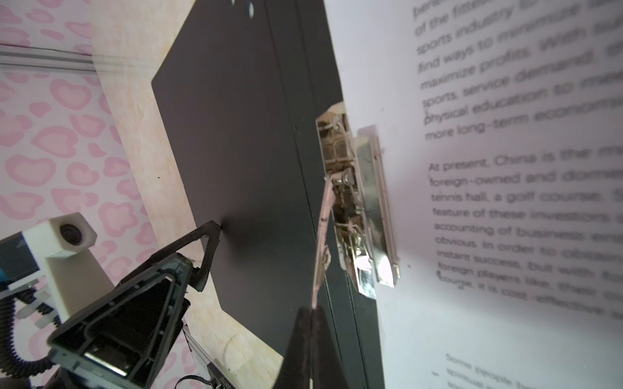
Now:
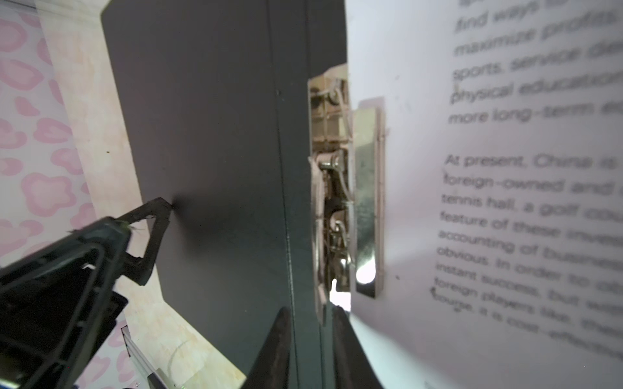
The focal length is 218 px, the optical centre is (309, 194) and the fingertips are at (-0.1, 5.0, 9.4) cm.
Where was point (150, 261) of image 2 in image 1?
[205, 271]
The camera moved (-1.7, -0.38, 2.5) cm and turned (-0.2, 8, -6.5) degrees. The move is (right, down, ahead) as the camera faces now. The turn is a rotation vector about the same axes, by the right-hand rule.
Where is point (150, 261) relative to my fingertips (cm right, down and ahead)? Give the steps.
In image 1: (205, 271)
Lens distortion: small
Without the rotation = (205, 271) rotated by (0.2, -8, 6.5) degrees = (156, 262)
Parallax in x = 156 − 150 = 6 px, too small to triangulate
Depth by eye ≈ 20.2 cm
Right of the camera ≈ -14.8 cm
Down from the camera ≈ 5.8 cm
Offset = (right, down, depth) − fingertips = (-14.8, 5.8, 20.2) − (-0.1, 5.0, 9.4) = (-14.7, 0.8, 10.8) cm
Between the fingers? no
